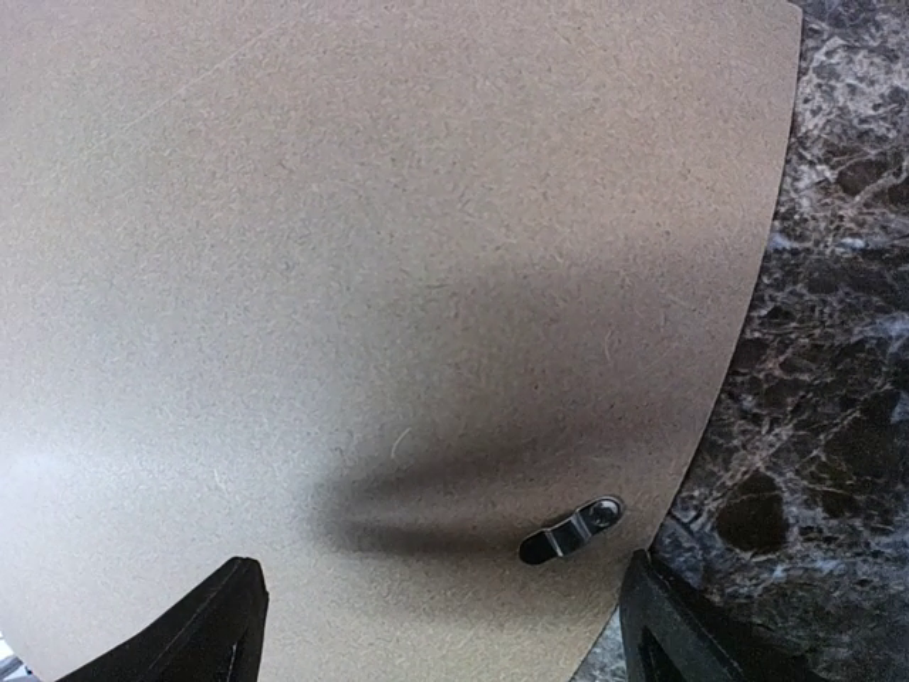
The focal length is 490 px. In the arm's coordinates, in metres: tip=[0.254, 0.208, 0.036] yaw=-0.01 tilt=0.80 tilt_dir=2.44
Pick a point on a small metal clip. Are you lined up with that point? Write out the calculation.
Small metal clip: at (563, 539)
Where the gripper would land if it went straight down: (477, 570)
Error right in the picture ≈ 0.018 m
Error up in the picture ≈ 0.009 m
Picture right, in the arm's axes = (cos(yaw), sin(yaw)) = (cos(-0.01), sin(-0.01)) = (1.000, -0.010)
Picture up, in the arm's axes = (-sin(yaw), cos(yaw)) = (0.010, 1.000)
Move = error right · picture right + error up · picture up = 0.018 · (1.000, -0.010) + 0.009 · (0.010, 1.000) = (0.018, 0.009) m
Goal = tip + move = (0.254, 0.208) + (0.018, 0.009) = (0.272, 0.217) m
Distance to move = √(0.018² + 0.009²) = 0.02012 m
Lined up (within 0.02 m)? 0.02012 ≥ 0.02, so no
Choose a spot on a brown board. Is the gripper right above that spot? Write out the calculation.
Brown board: at (377, 284)
Where the gripper would land if it went straight down: (477, 570)
Error right in the picture ≈ -0.018 m
Error up in the picture ≈ 0.066 m
Picture right, in the arm's axes = (cos(yaw), sin(yaw)) = (cos(-0.01), sin(-0.01)) = (1.000, -0.010)
Picture up, in the arm's axes = (-sin(yaw), cos(yaw)) = (0.010, 1.000)
Move = error right · picture right + error up · picture up = -0.018 · (1.000, -0.010) + 0.066 · (0.010, 1.000) = (-0.017, 0.066) m
Goal = tip + move = (0.254, 0.208) + (-0.017, 0.066) = (0.237, 0.274) m
Distance to move = √((-0.017)² + 0.066²) = 0.068 m
Lined up (within 0.02 m)? 0.068 ≥ 0.02, so no
